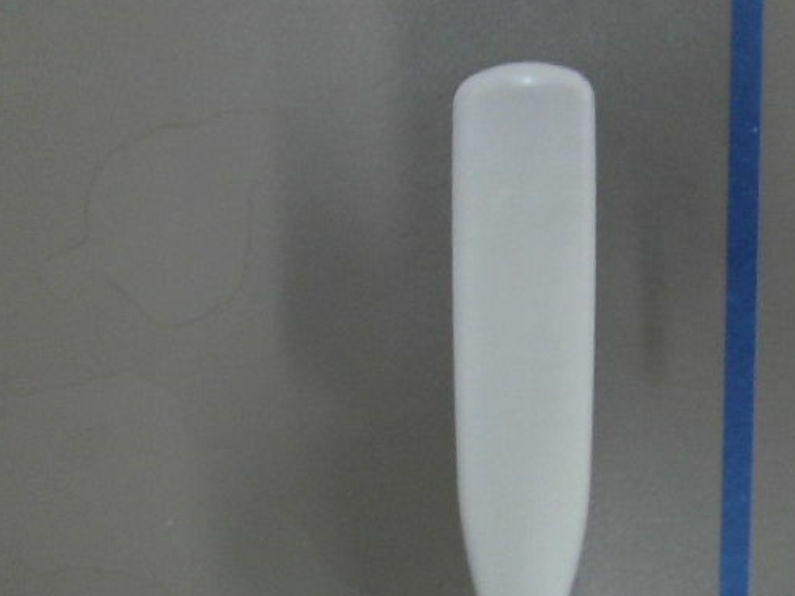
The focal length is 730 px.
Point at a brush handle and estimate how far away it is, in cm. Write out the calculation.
Location: (522, 115)
Edge pixels: (455, 397), (590, 397)
Span in pixels = 590 − 455 = 135 px
Physical span ≈ 3.7 cm
Depth = focal length × physical span ÷ span in pixels = 730 × 3.7 ÷ 135 = 20.0 cm
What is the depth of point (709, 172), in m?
0.242
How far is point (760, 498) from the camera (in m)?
0.254
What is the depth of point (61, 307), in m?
0.268
